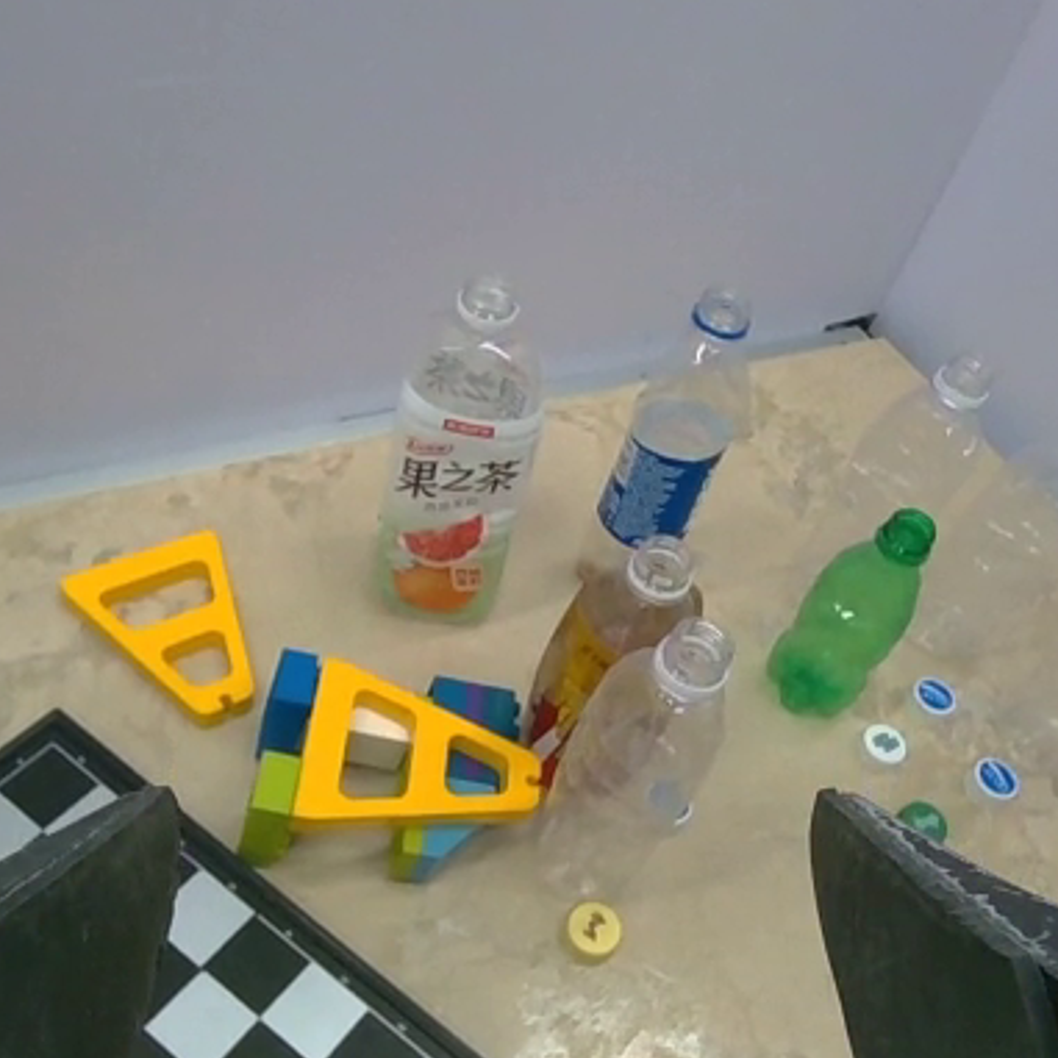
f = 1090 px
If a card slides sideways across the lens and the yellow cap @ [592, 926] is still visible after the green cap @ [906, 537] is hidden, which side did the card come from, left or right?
right
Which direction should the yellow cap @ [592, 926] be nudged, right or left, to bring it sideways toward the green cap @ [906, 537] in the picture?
right
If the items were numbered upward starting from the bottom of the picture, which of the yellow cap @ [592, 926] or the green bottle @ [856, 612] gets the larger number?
the green bottle
